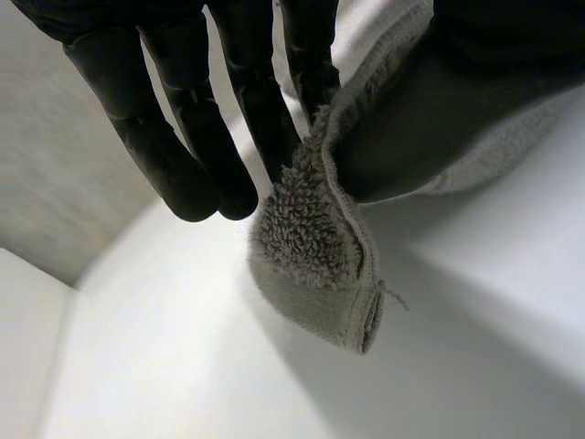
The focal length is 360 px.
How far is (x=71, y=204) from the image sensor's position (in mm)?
584

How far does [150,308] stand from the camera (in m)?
0.348

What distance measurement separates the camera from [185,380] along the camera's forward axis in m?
0.245

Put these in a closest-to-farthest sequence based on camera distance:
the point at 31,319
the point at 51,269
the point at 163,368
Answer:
the point at 163,368 → the point at 31,319 → the point at 51,269

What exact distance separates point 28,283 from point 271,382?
1.648ft

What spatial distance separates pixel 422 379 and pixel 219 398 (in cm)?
12.6

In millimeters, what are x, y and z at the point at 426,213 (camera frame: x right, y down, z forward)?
(73, -5, 198)

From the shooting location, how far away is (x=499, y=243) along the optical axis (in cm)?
15.9

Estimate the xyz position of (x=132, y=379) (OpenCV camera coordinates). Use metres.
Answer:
(-0.130, 0.127, 0.289)

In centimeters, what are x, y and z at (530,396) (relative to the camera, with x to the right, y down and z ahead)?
(8.1, 5.9, 12.1)

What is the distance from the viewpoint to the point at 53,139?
547 mm

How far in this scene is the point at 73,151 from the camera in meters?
0.563

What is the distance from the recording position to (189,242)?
1.274ft

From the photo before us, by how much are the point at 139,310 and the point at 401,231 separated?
0.283 m

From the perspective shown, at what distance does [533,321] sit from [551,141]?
0.098 m

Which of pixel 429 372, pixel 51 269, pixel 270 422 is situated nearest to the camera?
pixel 429 372

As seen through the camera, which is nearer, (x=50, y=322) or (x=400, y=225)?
(x=400, y=225)

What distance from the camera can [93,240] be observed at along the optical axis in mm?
614

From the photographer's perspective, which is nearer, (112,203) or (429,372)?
(429,372)

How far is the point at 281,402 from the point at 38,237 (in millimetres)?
572

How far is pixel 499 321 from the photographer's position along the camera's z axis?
0.140m

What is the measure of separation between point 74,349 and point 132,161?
31.4 centimetres

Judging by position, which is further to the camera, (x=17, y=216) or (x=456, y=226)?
(x=17, y=216)
